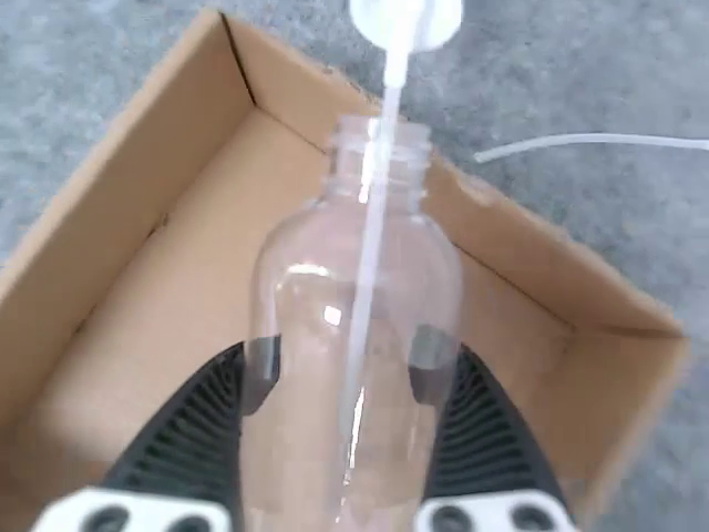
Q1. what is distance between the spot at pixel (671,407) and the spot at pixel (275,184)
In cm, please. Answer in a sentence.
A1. A straight line from the spot at pixel (671,407) to the spot at pixel (275,184) would be 16.5 cm long.

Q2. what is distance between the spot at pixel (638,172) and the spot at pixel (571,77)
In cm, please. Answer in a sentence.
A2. A straight line from the spot at pixel (638,172) to the spot at pixel (571,77) would be 4.3 cm long.

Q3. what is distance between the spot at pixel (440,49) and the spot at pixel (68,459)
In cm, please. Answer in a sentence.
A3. A straight line from the spot at pixel (440,49) to the spot at pixel (68,459) would be 19.2 cm long.

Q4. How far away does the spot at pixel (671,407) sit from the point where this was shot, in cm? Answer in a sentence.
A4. The photo places the spot at pixel (671,407) at a depth of 18.2 cm.

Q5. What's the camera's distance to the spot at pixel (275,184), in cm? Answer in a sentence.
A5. The spot at pixel (275,184) is at a depth of 17.9 cm.

